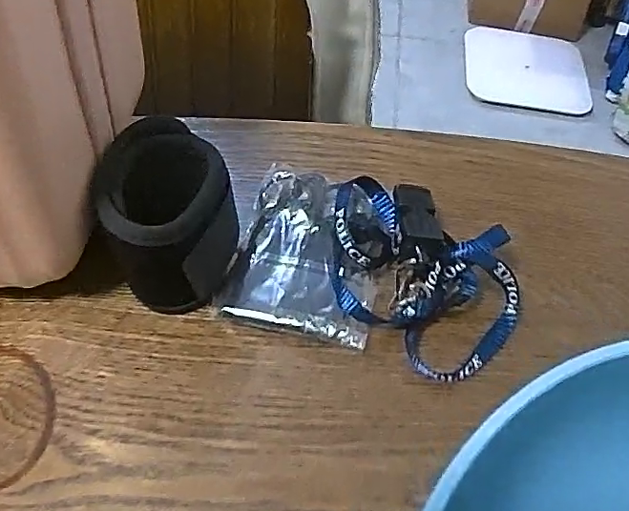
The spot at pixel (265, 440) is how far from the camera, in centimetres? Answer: Roughly 30.8 centimetres from the viewpoint.
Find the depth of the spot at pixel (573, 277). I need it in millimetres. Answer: 364 millimetres from the camera.
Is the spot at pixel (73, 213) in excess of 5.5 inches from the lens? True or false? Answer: True
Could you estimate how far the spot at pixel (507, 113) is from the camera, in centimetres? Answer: Roughly 155.2 centimetres.
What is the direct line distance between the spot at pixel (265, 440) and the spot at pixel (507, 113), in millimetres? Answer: About 1383 millimetres apart.
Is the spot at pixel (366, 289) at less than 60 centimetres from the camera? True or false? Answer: True
